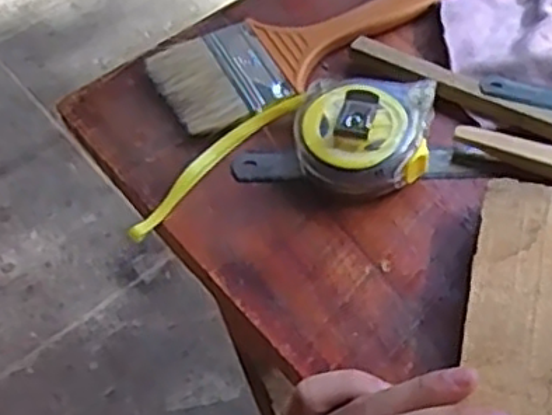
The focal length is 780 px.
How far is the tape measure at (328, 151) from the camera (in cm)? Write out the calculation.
Opposite edges: (130, 228), (426, 174)
Physical span ≈ 16.0 cm
Span in the image = √((426 - 130)² + (228 - 174)²) = 301 px
Depth = focal length × physical span / span in the image = 780 × 16.0 / 301 = 41.5 cm
